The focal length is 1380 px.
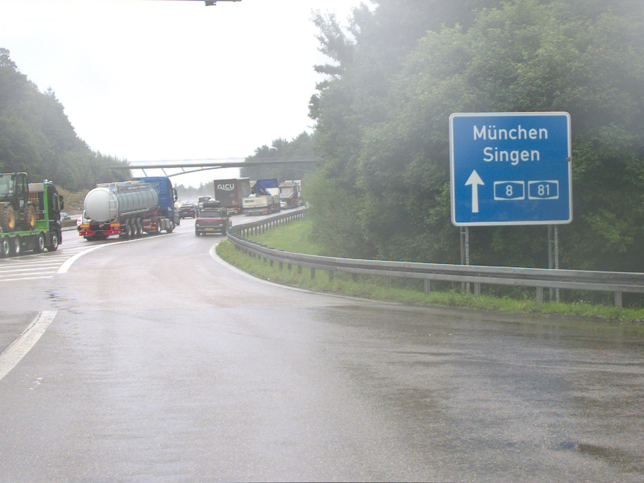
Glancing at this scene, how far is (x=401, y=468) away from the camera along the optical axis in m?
8.49

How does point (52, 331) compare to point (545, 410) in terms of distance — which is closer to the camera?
point (545, 410)

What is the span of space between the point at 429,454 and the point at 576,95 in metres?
23.3

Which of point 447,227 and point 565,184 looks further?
point 447,227

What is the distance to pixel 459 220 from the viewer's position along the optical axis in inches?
1288

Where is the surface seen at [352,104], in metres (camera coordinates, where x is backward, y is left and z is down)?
(-51.01, -1.13, -5.03)

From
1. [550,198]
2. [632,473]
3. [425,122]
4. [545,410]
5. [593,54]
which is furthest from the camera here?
[425,122]

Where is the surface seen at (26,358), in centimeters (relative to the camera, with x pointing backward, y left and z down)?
(-1527, 327, 129)

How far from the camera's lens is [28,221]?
208ft

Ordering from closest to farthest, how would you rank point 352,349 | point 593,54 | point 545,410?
1. point 545,410
2. point 352,349
3. point 593,54

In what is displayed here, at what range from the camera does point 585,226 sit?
3238 cm

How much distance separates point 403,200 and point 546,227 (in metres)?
3.72

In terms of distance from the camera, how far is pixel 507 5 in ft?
131

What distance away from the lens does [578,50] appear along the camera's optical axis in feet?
104

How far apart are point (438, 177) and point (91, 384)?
69.3 feet

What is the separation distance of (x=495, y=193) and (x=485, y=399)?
16.5 metres

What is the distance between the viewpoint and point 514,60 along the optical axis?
33.1 metres

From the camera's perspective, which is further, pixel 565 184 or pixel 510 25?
pixel 510 25

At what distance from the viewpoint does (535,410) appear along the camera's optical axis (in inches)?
438

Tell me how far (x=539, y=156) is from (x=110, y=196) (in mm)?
53035

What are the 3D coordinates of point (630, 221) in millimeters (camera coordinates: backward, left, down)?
(-31528, -7051, -440)

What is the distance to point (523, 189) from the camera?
28005mm

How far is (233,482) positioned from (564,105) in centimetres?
2524
